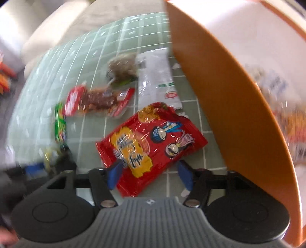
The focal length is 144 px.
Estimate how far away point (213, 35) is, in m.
0.09
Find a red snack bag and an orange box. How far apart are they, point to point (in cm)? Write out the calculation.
Red snack bag: pixel (151, 141), depth ≈ 14.8 cm
Orange box: pixel (238, 118), depth ≈ 9.8 cm
Gap in the image plane ≈ 7.3 cm
Depth gap = 14.8 - 9.8 = 5.0 cm
Total distance = √(gap in the image plane² + depth gap²) = √(7.3² + 5.0²) = 8.8 cm
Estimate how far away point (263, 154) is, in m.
0.07
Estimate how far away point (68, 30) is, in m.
0.46
